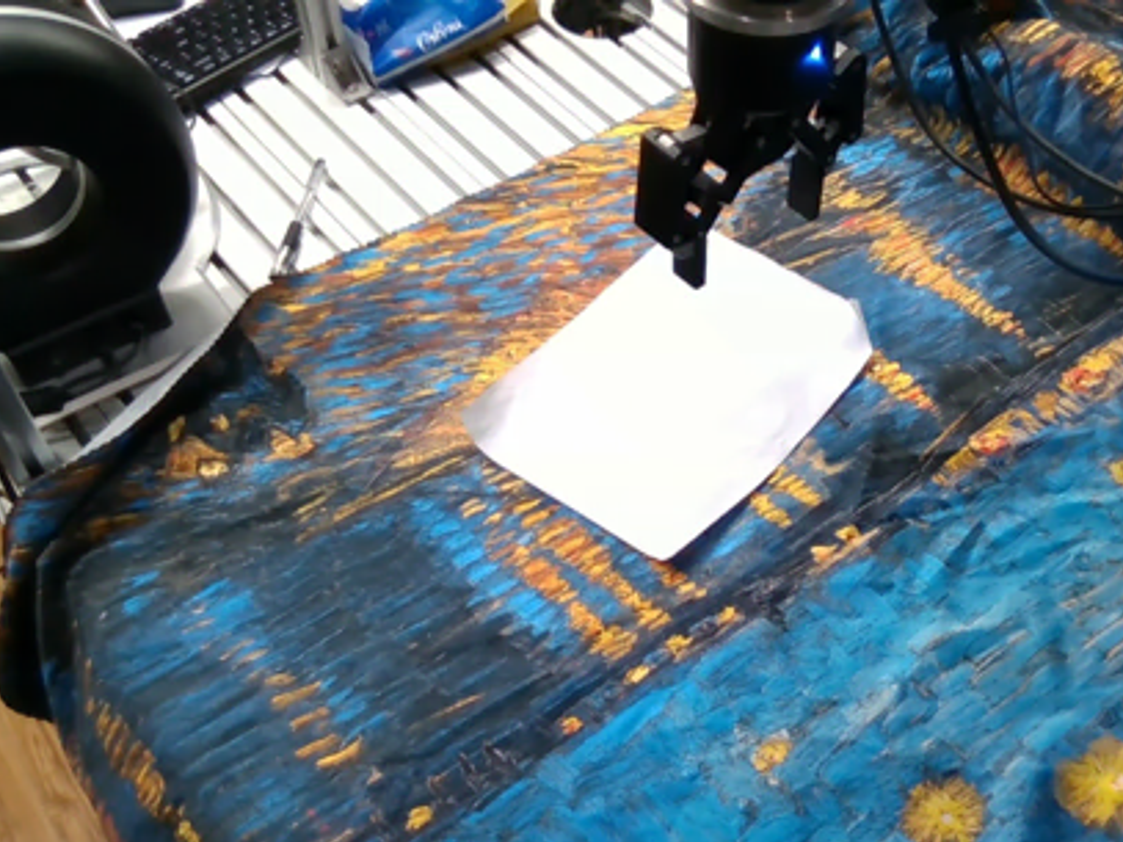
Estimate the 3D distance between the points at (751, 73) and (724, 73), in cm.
1.4
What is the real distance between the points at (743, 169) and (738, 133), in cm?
2.0
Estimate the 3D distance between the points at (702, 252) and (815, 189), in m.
0.088
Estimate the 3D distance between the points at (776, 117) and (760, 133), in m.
0.021
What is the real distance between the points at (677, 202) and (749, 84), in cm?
7.1
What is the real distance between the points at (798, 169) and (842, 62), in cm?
7.3
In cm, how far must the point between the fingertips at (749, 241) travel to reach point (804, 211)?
4.2
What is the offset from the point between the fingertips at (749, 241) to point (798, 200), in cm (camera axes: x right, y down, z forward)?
3.0, -2.7, 1.4
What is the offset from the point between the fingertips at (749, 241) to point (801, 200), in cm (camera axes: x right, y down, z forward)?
3.1, -2.7, 1.2
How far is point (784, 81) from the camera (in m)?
0.619
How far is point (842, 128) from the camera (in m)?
0.721
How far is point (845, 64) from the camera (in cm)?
68.6
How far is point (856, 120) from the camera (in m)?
0.718
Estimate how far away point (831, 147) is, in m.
0.719
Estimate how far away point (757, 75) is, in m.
0.614
